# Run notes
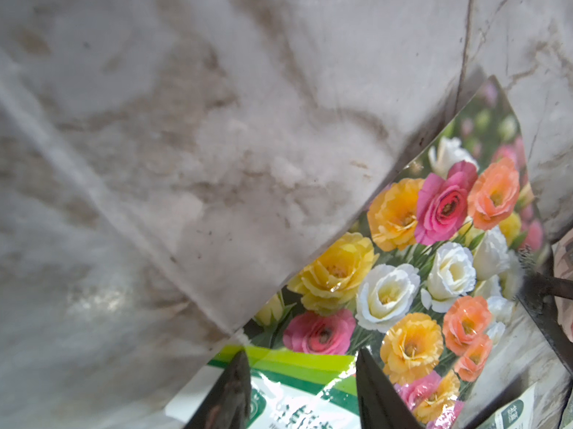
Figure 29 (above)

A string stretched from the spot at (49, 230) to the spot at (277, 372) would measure 8.0 cm.
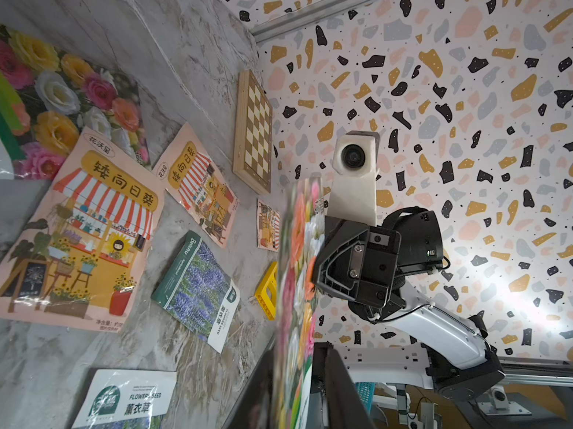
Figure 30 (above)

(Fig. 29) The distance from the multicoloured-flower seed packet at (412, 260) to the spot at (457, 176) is 3.7 cm.
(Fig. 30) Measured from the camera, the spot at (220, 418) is 39.5 cm away.
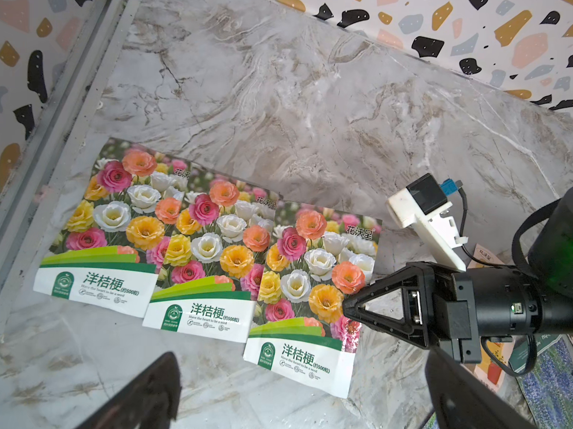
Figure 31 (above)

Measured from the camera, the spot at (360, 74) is 41.8 cm away.
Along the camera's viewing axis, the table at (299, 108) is 37.5 cm out.
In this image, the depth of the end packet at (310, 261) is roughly 27.3 cm.
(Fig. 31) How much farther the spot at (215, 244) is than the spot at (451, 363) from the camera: 22.1 cm.
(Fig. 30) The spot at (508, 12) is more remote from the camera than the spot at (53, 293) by 33.6 cm.
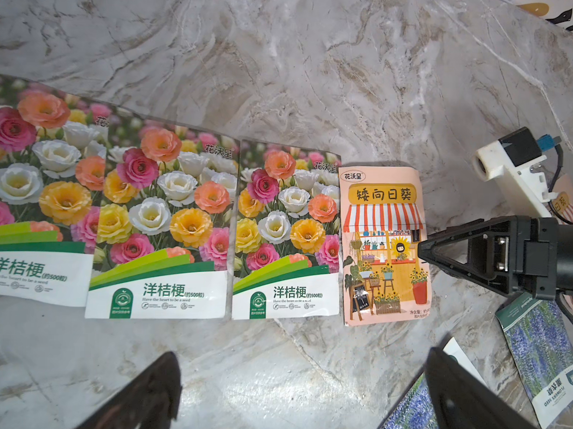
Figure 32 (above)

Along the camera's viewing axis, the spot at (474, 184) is 32.8 cm out.
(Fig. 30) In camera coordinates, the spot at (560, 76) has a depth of 54.9 cm.
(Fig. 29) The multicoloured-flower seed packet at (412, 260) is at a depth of 9.7 cm.
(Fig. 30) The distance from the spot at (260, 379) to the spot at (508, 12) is 86.9 cm.
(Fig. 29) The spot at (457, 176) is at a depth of 9.6 cm.
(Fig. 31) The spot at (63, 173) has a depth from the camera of 29.5 cm.
